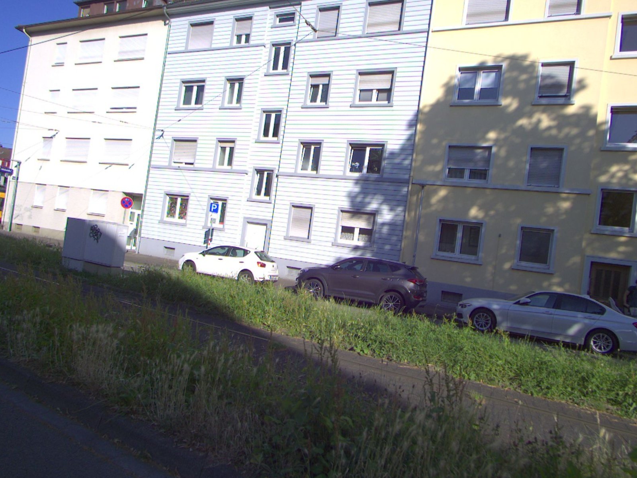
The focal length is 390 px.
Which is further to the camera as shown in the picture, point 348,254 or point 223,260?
point 348,254

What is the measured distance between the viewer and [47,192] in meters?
25.5

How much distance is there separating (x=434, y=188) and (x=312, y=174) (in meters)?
5.53

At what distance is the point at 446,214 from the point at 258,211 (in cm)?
885

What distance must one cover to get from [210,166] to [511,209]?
47.2ft

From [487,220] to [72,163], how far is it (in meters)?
24.1

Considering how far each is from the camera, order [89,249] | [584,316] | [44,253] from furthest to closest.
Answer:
[44,253] → [89,249] → [584,316]

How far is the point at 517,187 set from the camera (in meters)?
14.8

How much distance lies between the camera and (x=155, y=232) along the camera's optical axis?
21630 mm

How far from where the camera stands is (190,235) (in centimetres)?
2064

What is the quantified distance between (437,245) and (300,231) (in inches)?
246

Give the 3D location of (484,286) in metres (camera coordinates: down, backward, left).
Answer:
(1.76, -15.01, -6.39)

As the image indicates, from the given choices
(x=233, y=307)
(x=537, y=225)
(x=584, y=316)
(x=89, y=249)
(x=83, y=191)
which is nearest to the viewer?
(x=233, y=307)

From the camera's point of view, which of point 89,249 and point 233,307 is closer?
point 233,307

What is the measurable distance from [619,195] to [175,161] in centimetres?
2086

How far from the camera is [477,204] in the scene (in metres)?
15.4

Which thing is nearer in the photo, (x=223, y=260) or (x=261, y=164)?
(x=223, y=260)

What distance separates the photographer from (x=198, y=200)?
20.7 m

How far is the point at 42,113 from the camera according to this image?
1038 inches

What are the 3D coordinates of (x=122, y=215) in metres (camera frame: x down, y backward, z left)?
(-1.29, -23.03, 11.42)

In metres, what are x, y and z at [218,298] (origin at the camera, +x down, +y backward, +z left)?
(1.20, -8.24, 2.09)

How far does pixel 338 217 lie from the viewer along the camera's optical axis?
17.6 meters

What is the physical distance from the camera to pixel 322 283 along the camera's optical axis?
43.7 ft
